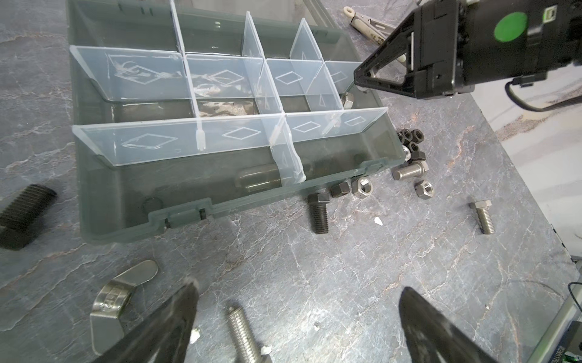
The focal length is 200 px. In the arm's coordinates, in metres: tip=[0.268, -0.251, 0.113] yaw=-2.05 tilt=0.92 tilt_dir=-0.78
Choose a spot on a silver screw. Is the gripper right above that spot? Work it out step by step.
Silver screw: pixel (242, 333)
Where the gripper would land: (253, 284)
Gap right in the picture ≈ -0.007 m
Gap up in the picture ≈ -0.032 m
Picture right, in the arm's axes = (cos(yaw), sin(yaw)) = (cos(-2.05), sin(-2.05)) = (-0.461, -0.887)
Picture up, in the arm's axes = (-sin(yaw), cos(yaw)) = (0.887, -0.461)
Move = gap right × picture right + gap up × picture up = -0.007 × (-0.461, -0.887) + (-0.032) × (0.887, -0.461) = (-0.025, 0.021) m
Target = tip + move = (0.268, -0.251) + (-0.025, 0.021) = (0.243, -0.230) m
Distance to move = √((-0.025)² + 0.021²) = 0.033 m
Lined up (within 0.02 m)? 0.033 ≥ 0.02, so no
